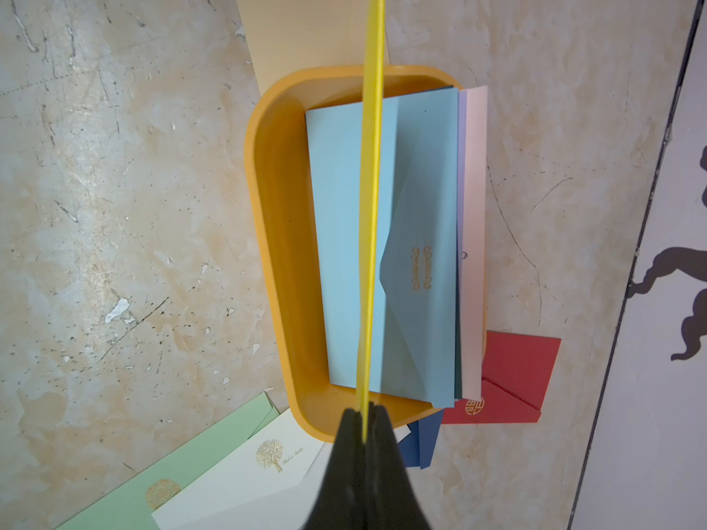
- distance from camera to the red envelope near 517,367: 36.4 cm.
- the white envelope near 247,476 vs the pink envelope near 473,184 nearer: The pink envelope.
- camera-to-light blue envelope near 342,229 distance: 23.2 cm.
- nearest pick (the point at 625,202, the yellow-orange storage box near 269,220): The yellow-orange storage box near 269,220.
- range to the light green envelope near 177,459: 27.0 cm.
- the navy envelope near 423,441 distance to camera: 33.7 cm.
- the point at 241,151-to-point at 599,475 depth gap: 23.7 cm.
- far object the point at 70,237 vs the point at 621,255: The point at 621,255.
